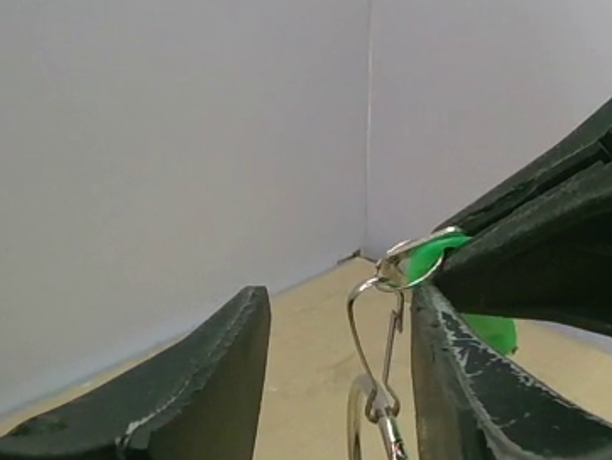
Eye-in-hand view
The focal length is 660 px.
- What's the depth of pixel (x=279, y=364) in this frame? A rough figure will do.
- 71 centimetres, roughly.
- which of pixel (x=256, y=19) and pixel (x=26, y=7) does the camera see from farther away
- Pixel (x=256, y=19) is the farther one.
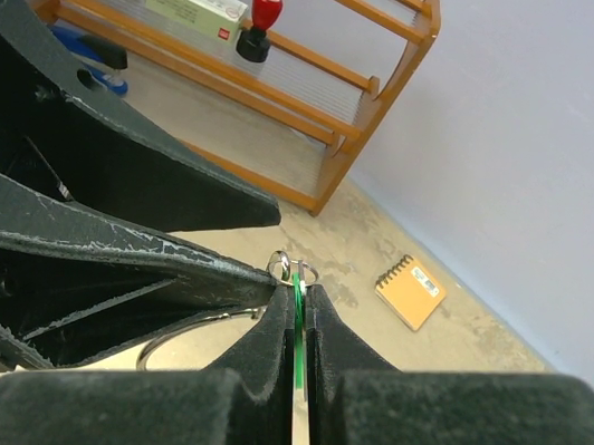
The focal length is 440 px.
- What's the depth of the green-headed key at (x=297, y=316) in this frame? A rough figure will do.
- 11 centimetres, roughly.
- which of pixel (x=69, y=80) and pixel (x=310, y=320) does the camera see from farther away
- Pixel (x=69, y=80) is the farther one.
